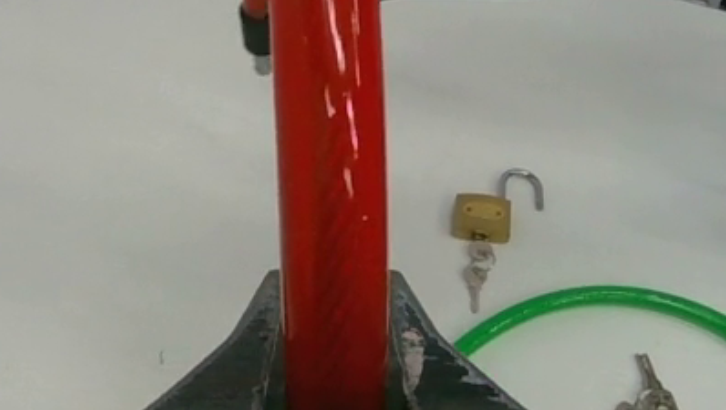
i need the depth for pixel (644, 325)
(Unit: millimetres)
Around 474 mm
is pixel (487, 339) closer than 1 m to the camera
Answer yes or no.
Yes
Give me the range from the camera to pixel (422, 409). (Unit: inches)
Around 3.3 in
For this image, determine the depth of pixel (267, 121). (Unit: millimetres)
Around 592 mm
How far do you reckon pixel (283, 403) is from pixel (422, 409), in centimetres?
Around 1.8 cm
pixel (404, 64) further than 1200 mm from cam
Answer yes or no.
No
